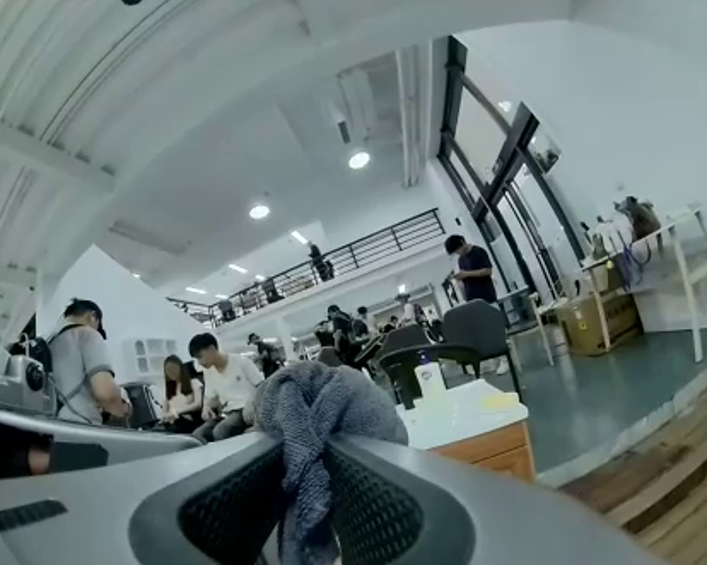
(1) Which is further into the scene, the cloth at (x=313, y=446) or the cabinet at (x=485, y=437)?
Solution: the cabinet
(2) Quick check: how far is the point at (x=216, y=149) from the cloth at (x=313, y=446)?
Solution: roughly 19.8 feet
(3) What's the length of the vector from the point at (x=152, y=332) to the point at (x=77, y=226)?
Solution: roughly 8.8 feet
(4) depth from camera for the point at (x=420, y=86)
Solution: roughly 14.4 feet
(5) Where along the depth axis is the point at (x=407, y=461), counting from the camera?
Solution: roughly 0.2 feet
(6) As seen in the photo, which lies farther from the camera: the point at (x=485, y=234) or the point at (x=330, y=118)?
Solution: the point at (x=485, y=234)
